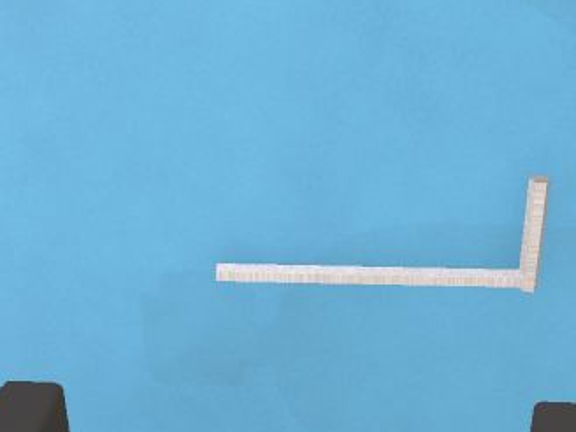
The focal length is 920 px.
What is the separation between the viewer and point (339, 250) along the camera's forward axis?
195 millimetres

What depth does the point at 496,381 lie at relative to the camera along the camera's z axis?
0.678ft

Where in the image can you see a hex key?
(418, 274)

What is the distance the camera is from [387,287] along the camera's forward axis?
198 millimetres

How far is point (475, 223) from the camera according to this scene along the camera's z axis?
7.47 inches

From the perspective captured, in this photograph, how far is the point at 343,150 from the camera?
185mm

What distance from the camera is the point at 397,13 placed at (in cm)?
17.2

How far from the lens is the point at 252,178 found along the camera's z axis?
0.189 metres

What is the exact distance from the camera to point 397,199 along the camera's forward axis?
0.189 meters
